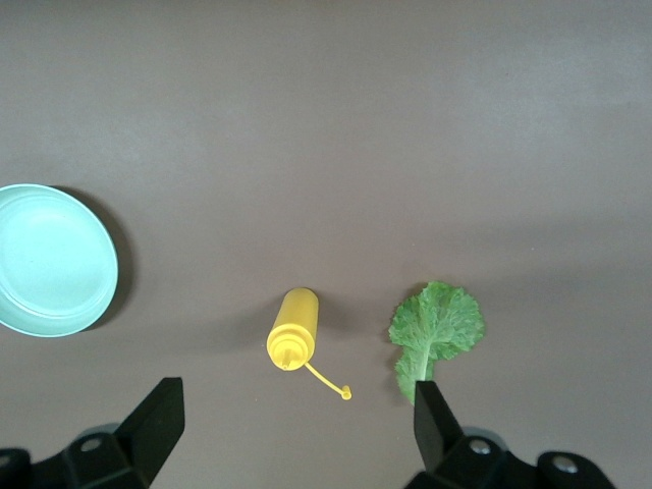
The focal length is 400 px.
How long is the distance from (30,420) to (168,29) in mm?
569

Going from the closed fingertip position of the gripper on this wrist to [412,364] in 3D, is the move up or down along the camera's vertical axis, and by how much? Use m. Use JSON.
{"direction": "down", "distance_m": 0.095}

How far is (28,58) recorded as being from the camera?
470 millimetres

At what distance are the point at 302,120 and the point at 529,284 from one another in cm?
36.2

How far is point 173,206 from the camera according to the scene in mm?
502

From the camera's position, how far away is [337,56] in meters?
0.47

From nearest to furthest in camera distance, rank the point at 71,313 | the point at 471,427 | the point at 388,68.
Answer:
the point at 388,68 < the point at 71,313 < the point at 471,427

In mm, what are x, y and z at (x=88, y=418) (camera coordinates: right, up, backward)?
(-345, -247, -560)

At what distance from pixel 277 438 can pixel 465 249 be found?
374 mm

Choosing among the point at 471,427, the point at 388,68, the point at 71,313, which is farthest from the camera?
the point at 471,427

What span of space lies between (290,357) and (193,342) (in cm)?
22.0

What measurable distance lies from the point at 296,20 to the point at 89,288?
0.43m

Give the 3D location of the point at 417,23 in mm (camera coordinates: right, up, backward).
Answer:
(104, 261, -459)

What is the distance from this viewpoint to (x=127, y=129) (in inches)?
19.05

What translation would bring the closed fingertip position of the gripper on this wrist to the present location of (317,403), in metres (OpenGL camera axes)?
(-0.005, -0.162, -0.389)

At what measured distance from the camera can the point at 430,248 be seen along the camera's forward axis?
20.02 inches

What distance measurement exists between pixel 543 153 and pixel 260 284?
0.39 m

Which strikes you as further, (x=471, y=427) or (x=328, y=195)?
(x=471, y=427)

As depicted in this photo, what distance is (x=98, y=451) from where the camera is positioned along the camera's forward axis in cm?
10.3

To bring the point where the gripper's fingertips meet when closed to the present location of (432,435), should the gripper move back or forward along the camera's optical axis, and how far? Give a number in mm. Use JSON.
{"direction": "back", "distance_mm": 42}

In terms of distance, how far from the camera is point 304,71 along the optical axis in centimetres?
46.9

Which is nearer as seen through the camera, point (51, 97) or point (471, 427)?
point (51, 97)

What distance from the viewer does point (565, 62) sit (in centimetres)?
46.5

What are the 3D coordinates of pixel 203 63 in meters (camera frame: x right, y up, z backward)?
(-0.150, 0.219, -0.469)

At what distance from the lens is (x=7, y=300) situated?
515mm

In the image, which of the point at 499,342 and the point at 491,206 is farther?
the point at 499,342

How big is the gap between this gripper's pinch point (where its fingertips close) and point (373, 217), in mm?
358
